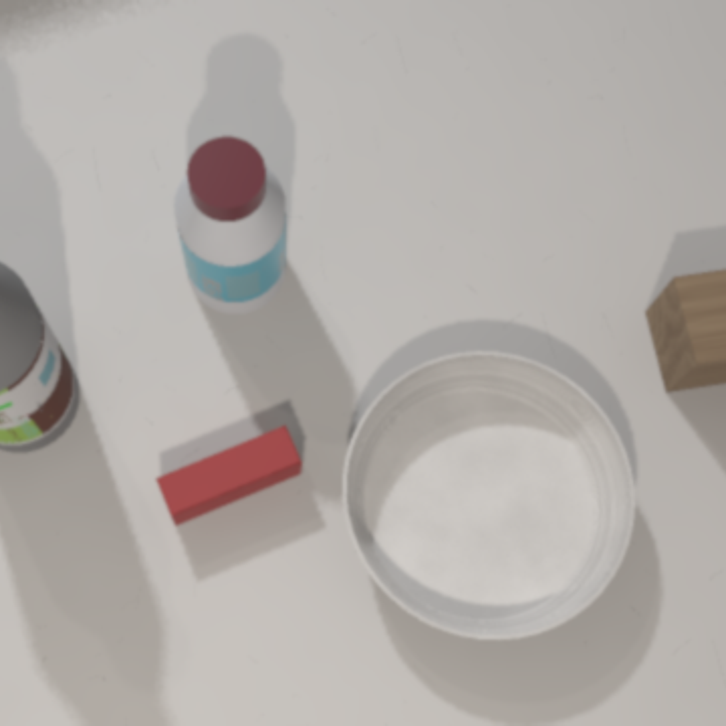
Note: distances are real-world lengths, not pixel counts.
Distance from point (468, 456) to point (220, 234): 0.146 m
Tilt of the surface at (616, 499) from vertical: 18 deg
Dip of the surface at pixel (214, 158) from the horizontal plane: 0 deg
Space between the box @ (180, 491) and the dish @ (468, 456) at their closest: 0.018 m
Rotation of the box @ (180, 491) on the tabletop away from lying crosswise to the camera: 24 deg
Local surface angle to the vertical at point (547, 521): 90 deg
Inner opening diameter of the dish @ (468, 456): 0.115 m
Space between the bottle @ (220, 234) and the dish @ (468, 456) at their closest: 0.069 m
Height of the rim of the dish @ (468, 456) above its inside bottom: 0.026 m
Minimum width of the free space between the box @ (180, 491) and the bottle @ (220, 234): 0.060 m
